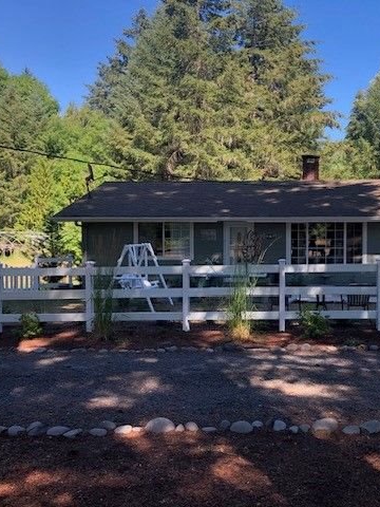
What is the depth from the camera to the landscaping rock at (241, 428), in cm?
426.6
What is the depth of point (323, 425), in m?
4.27
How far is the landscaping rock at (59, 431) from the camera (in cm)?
420.7
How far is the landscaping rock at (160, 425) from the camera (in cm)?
427.0
